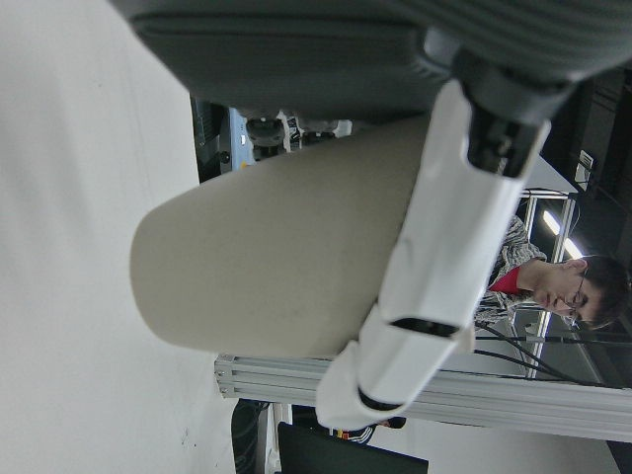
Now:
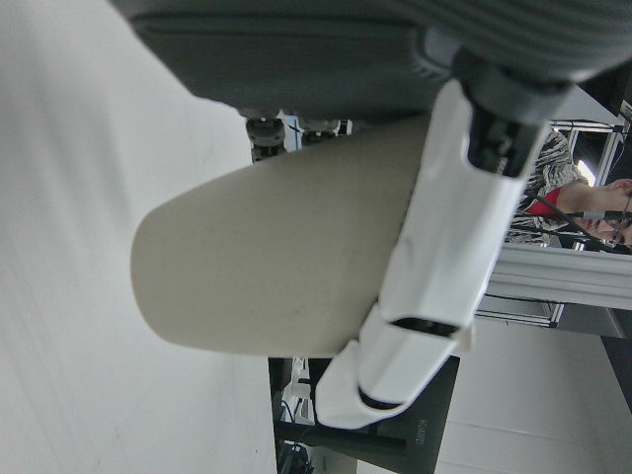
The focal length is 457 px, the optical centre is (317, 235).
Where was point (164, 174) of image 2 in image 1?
[125, 361]
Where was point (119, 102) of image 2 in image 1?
[81, 321]
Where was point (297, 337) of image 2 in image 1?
moved
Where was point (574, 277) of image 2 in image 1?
[520, 408]
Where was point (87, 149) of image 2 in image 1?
[48, 379]
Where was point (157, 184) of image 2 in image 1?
[118, 374]
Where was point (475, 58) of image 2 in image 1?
on the gripper
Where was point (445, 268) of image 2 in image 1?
moved
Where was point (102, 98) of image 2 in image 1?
[63, 326]
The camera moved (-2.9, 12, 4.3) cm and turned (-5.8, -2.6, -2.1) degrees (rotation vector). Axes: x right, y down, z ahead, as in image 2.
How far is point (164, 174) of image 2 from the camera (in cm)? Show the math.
Same point in image 1: (125, 361)
Lens distortion: small
Without the rotation = (125, 361) rotated by (5.8, 2.6, 2.1) degrees = (149, 304)
Shift in y = 304 - 174 = 130 px
Pixels from centre = 304 - 235 = 69 px
Depth = (focal length × move down - pixels from centre × move ahead) / shift = (457 × 12 - 69 × 4.3) / 130 = (5484 - 296.7) / 130 = 5187.3 / 130 = 39.9 cm
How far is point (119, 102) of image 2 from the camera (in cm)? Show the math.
Same point in image 1: (81, 321)
Lens distortion: small
Without the rotation = (81, 321) rotated by (5.8, 2.6, 2.1) degrees = (107, 265)
Shift in y = 265 - 102 = 163 px
Pixels from centre = 265 - 235 = 30 px
Depth = (focal length × move down - pixels from centre × move ahead) / shift = (457 × 12 - 30 × 4.3) / 163 = (5484 - 129) / 163 = 5355 / 163 = 32.9 cm
